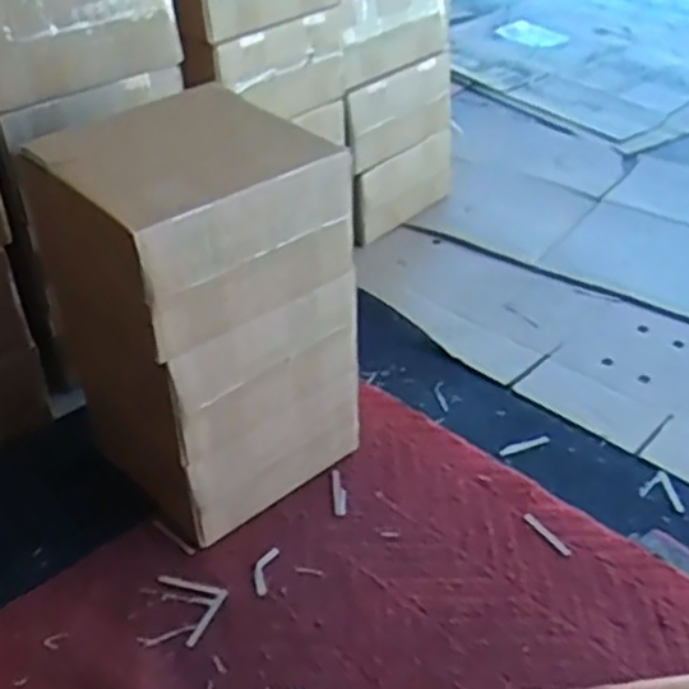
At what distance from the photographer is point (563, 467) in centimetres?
112.4

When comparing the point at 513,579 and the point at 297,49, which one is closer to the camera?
the point at 513,579

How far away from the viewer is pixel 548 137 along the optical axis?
2376 mm

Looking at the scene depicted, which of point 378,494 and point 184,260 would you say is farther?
point 378,494

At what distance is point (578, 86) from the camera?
2406 mm

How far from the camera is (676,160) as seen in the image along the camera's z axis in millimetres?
2022

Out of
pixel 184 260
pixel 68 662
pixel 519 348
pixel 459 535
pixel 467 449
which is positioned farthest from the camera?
pixel 519 348

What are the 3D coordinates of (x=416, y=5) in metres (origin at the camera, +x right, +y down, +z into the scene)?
(0.138, -0.650, 1.631)

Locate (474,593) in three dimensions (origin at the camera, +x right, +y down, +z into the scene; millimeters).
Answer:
(141, 272, 944)

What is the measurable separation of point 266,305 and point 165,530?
0.31 m

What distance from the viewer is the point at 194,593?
0.96 metres

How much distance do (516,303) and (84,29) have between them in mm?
806

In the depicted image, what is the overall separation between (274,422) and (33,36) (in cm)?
54.1

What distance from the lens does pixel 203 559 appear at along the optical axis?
1.00m

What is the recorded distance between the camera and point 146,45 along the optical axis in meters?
1.12

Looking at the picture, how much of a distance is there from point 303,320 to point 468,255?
2.119 feet

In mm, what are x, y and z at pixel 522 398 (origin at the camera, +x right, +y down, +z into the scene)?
(261, 79, 1264)

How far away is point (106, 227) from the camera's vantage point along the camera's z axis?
0.81m

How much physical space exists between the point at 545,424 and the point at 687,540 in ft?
0.82

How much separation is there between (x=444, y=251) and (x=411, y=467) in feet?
1.86

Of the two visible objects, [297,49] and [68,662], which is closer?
[68,662]

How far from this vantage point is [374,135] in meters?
1.58

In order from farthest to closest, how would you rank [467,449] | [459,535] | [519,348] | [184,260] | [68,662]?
[519,348]
[467,449]
[459,535]
[68,662]
[184,260]
